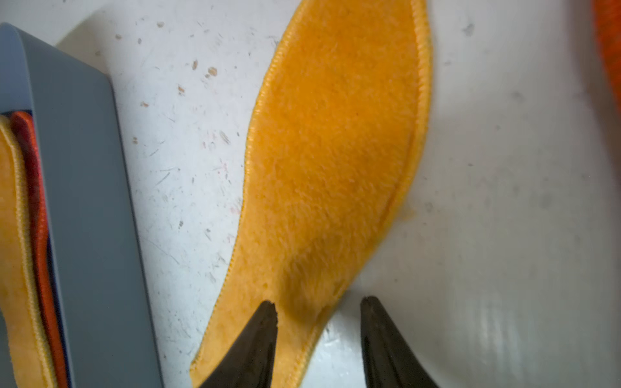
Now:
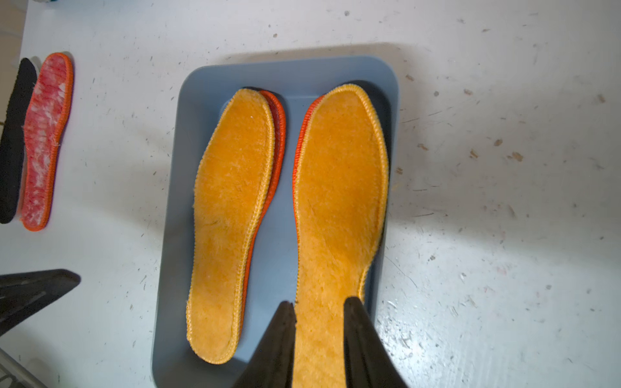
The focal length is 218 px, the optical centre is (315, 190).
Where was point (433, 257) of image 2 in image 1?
[181, 222]
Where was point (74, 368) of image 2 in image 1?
out of view
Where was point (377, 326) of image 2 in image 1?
[163, 322]
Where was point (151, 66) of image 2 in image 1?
out of view
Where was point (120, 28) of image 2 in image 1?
out of view
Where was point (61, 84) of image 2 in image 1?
out of view
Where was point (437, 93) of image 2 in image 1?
[139, 40]
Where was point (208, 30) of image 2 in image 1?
out of view
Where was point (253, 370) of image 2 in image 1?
on the gripper
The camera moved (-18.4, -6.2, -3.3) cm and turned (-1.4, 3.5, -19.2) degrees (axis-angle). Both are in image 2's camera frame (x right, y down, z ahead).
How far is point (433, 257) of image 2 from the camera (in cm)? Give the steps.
Match in image 1: (181, 222)
Lens distortion: small
Without the rotation = (181, 222) rotated by (1.4, -3.5, 19.2) degrees = (160, 168)
Disparity in x = 160 - 433 = -273 px
Pixels from centre = 160 - 315 = -155 px
Depth = (focal length * move right - pixels from centre * move ahead) / disparity = (218 * (-18.4) - (-155) * (-3.3)) / (-273) = (-4011.2 - 511.5) / (-273) = -4522.7 / (-273) = 16.6 cm
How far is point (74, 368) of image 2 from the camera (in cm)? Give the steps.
Match in image 1: out of view, so can't triangulate
Depth by eye: about 27.9 cm
